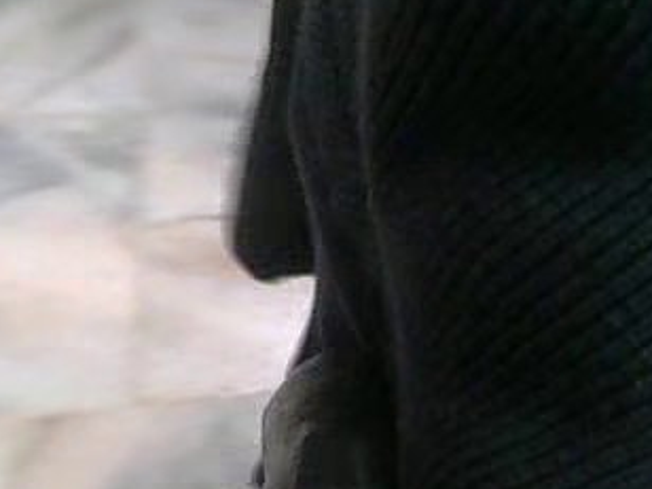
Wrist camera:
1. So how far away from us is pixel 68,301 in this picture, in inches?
34.0 inches
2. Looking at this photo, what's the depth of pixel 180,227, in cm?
90.3 centimeters
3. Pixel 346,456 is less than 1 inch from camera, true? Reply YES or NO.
NO
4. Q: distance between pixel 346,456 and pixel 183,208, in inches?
34.0 inches
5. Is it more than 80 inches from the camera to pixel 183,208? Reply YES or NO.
NO
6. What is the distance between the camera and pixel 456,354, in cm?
5.7 centimeters
